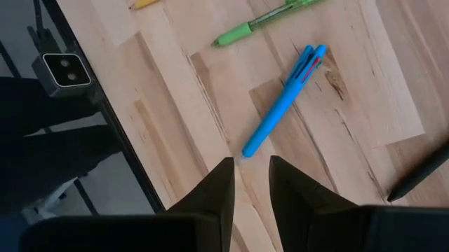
In normalised coordinates running from -1 at the left edge to +1 at the right edge, is the blue pen at x=311, y=58's horizontal coordinate negative or positive?
positive
If the green pen at x=243, y=30 were turned to face away from the blue pen at x=311, y=58, which way would it face in the image, right or left?
left
